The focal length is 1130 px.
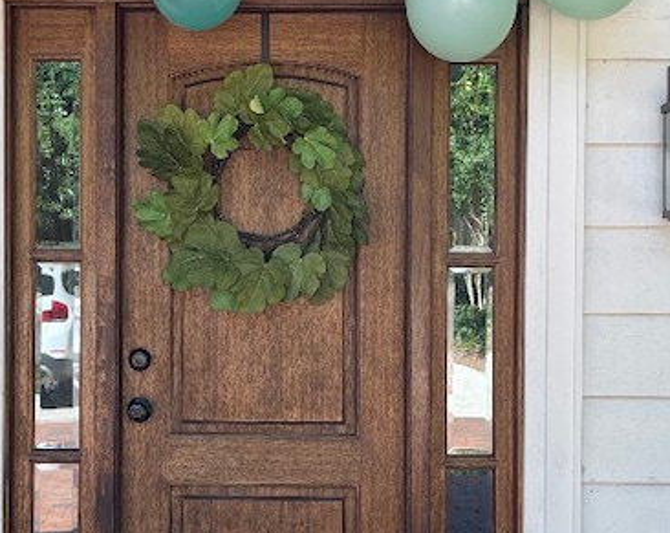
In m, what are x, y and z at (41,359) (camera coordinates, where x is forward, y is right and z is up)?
(2.70, -0.71, -0.23)

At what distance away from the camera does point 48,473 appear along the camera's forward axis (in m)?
2.69

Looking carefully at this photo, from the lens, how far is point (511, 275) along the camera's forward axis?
2744 millimetres

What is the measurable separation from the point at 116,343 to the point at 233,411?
33 cm

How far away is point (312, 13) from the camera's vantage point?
2.73 m

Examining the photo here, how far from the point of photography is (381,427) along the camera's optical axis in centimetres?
276

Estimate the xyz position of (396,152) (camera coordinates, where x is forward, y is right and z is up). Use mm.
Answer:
(2758, 146, 274)

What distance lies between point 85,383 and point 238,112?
74 centimetres

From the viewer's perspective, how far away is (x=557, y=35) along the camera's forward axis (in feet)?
8.75

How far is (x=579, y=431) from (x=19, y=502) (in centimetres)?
133

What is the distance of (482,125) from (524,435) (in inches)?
29.0

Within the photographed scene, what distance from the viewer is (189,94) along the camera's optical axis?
107 inches

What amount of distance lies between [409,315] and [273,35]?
747 millimetres

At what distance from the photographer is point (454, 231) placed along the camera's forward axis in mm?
2752

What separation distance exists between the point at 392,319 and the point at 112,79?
883 mm

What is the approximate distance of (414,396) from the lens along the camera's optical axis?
2.72 meters

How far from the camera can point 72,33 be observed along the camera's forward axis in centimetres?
268

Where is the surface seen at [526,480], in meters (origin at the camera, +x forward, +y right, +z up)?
(2.68, 0.44, -0.50)
